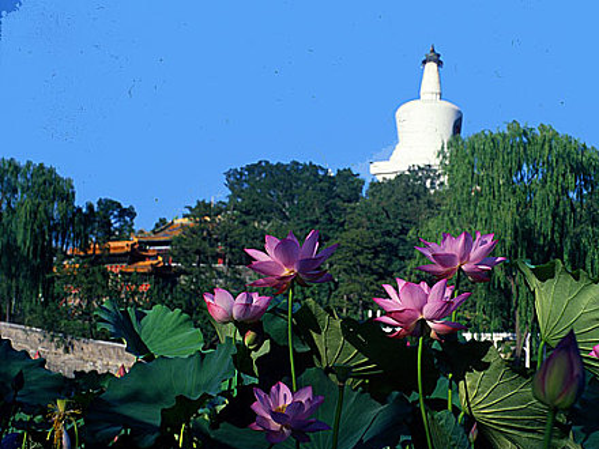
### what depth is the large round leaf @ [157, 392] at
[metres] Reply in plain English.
It's about 2.33 m away.

